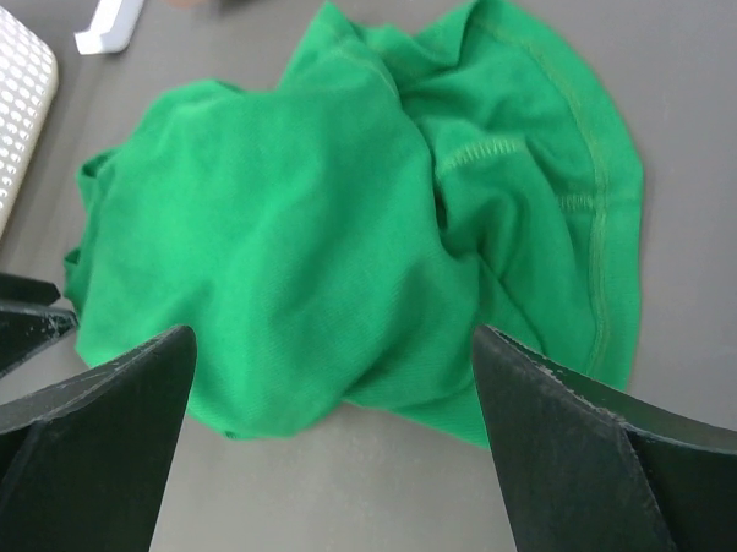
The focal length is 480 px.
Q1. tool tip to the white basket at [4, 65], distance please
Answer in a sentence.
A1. From the end effector fingertips to the white basket it is 422mm.

